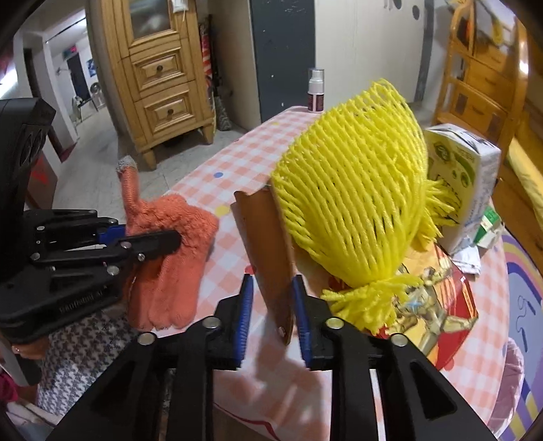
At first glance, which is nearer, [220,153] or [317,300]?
[317,300]

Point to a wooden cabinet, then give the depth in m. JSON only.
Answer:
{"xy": [157, 72], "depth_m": 0.727}

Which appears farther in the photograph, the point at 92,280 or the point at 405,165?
the point at 405,165

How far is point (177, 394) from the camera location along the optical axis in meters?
0.039

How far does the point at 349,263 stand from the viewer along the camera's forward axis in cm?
12.4

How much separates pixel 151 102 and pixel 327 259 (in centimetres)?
109.4

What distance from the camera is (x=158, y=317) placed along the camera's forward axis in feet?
0.435

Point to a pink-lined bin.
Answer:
[511,380]

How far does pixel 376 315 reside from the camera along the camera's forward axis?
0.331ft

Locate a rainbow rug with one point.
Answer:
(528, 289)

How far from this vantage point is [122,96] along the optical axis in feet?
2.299

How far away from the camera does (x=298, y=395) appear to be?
102 millimetres

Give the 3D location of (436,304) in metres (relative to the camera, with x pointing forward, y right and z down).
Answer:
(0.106, 0.112, 0.055)

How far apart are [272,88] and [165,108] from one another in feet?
1.800

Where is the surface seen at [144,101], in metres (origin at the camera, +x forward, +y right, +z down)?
(0.788, -0.607, -0.577)

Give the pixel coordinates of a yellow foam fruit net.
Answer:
[353,201]

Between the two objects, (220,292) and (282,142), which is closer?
(220,292)

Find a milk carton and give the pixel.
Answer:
[462, 180]

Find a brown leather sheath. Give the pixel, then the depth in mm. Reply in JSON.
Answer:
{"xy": [273, 243], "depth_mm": 148}

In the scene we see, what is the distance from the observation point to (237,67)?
0.944m

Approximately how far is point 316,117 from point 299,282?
0.356 m

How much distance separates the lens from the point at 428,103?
68.04 inches
